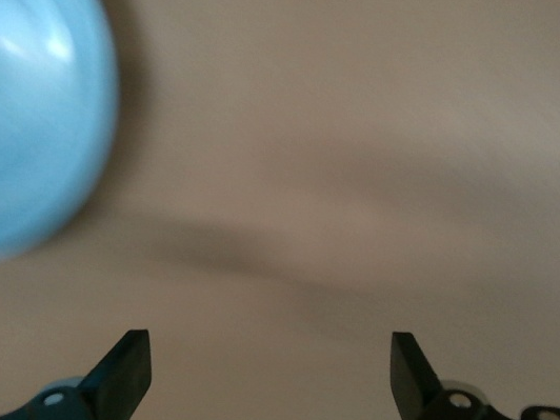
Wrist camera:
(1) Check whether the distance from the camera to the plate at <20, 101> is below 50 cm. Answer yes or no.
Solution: yes
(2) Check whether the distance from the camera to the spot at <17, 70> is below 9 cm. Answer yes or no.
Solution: no
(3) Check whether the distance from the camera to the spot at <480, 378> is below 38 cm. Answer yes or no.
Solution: yes
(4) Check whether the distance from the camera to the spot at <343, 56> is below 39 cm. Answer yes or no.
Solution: yes
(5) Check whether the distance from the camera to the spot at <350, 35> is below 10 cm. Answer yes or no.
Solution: no
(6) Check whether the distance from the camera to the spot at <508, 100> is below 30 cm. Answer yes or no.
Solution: yes
